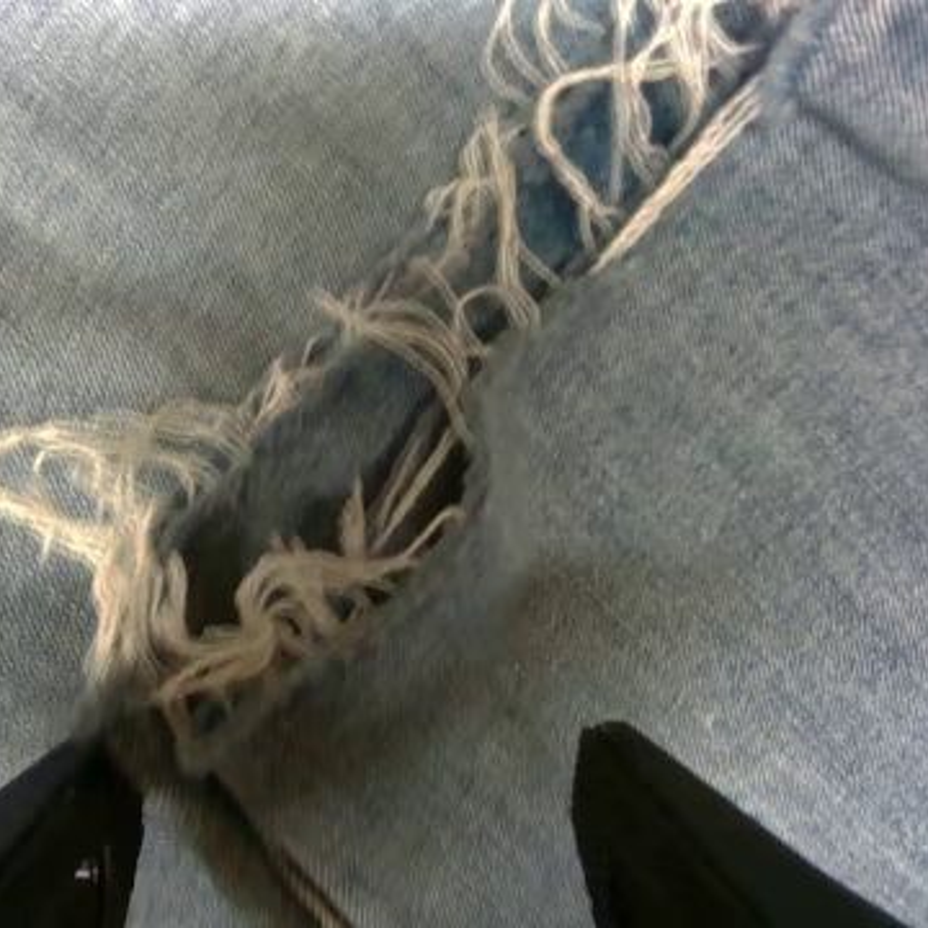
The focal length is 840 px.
The frayed hem near <315, 527> is how far from the camera? Reply in plain English.
=> 11.9 centimetres, roughly.
What left-right and up-down translation of the end effector aligns it with the frayed hem near <315, 527>, leaving depth alone? Reply in plain English.
=> 0.6 centimetres to the left and 1.3 centimetres up to line up with the frayed hem near <315, 527>.
